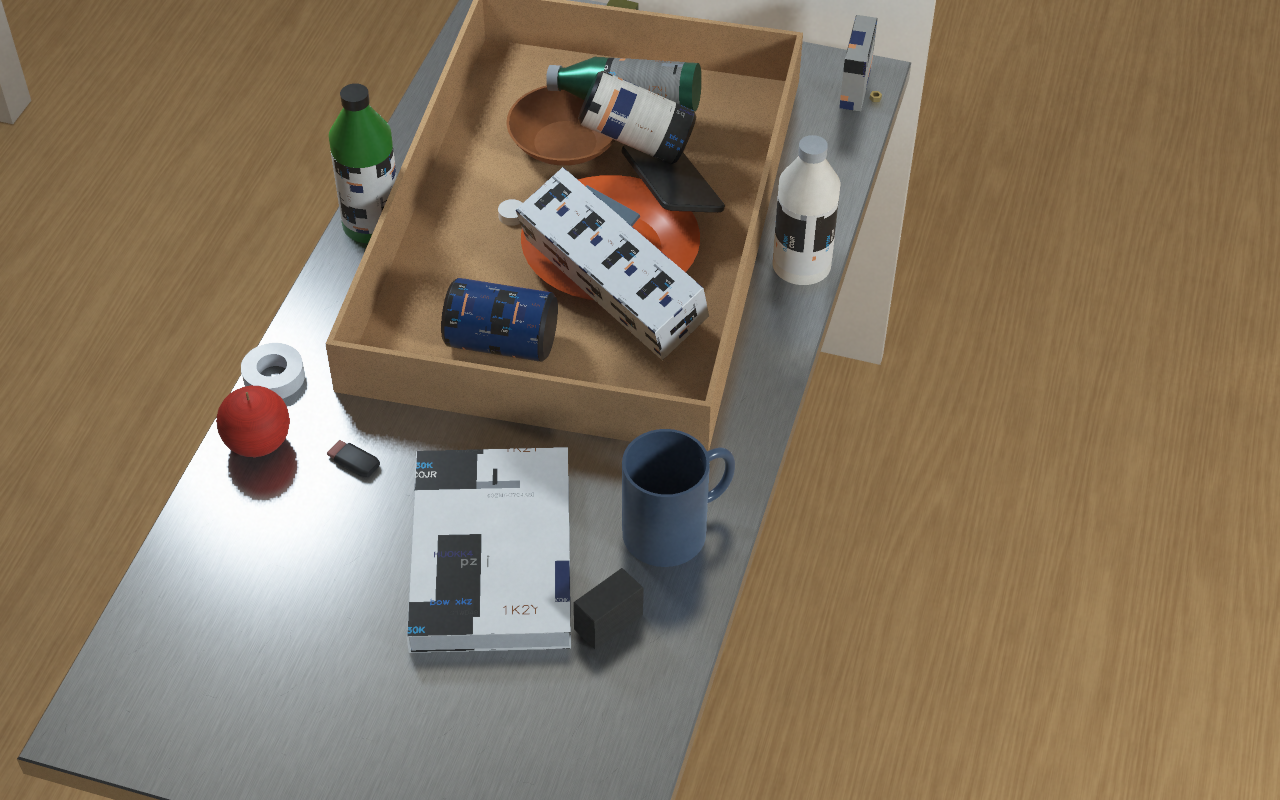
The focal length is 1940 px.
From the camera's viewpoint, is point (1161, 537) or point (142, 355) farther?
point (142, 355)

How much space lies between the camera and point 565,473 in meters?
1.94

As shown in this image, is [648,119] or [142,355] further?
[142,355]

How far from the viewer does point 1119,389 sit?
2.88 m

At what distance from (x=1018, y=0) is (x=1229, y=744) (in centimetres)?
152.8

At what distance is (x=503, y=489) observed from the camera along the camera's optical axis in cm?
192.3

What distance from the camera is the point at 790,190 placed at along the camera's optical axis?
2058mm

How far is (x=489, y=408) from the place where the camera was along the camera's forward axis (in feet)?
6.59

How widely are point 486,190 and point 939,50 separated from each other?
1.40 metres

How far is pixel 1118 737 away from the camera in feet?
8.18

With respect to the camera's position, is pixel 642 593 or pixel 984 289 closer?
pixel 642 593

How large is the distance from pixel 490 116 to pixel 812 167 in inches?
18.39

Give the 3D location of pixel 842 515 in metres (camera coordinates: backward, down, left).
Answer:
(-2.726, 0.162, -0.284)

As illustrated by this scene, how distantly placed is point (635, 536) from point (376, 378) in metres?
0.34

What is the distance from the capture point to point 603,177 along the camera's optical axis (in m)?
2.22

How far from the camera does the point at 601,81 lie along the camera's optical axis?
2.18 metres

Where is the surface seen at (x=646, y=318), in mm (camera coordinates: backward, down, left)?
(-2004, -84, -7)
